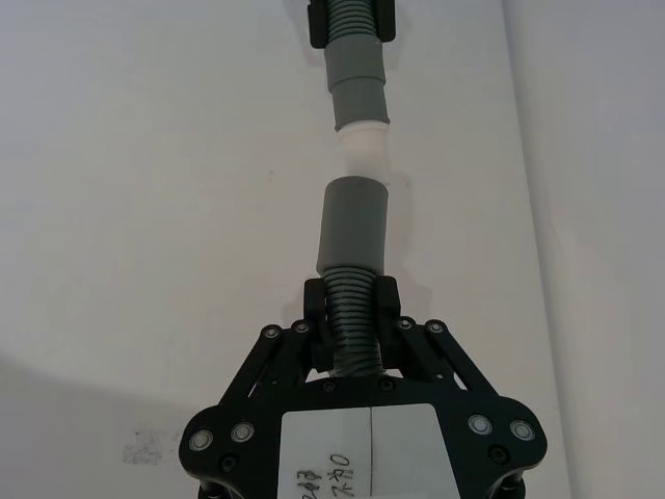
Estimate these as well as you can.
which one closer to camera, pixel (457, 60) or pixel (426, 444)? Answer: pixel (426, 444)
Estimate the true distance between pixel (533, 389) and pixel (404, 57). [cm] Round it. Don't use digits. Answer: twenty-three centimetres
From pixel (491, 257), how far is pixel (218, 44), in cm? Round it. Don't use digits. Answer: twenty-two centimetres
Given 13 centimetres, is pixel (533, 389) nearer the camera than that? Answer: no
